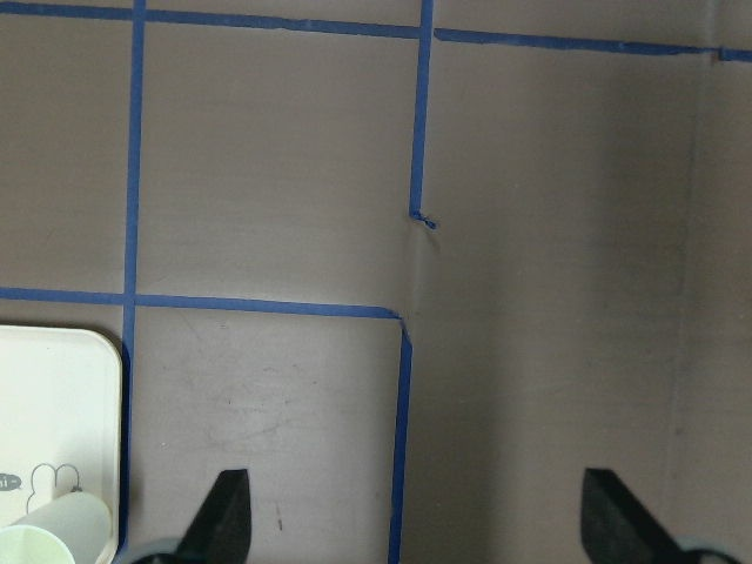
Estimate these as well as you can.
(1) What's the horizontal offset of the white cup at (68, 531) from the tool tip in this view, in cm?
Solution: left: 24.9
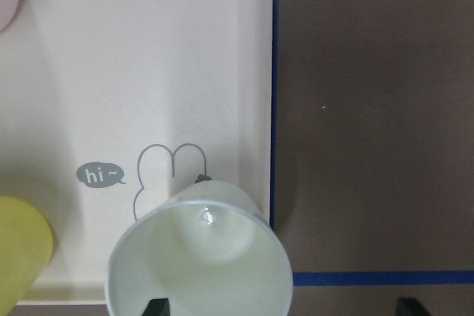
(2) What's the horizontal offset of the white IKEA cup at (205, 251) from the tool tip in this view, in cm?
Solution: left: 4.7
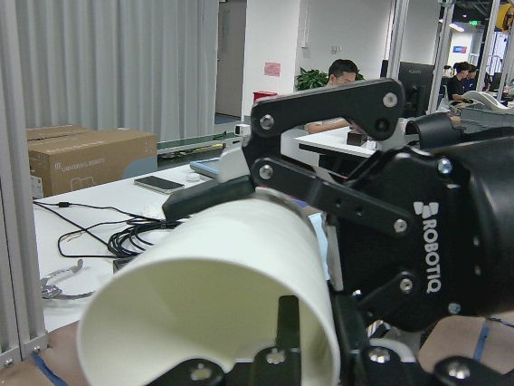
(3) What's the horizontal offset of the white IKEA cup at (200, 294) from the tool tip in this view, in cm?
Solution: left: 5.0
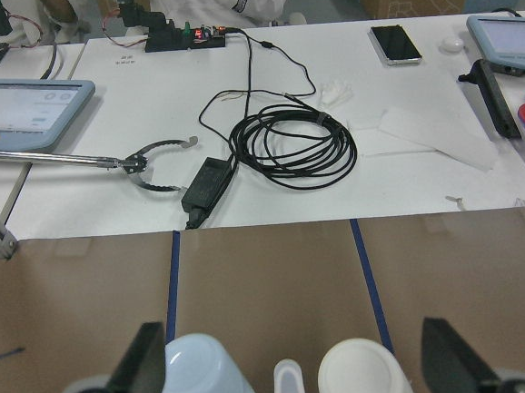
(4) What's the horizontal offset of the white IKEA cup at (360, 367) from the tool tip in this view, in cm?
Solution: right: 5.8
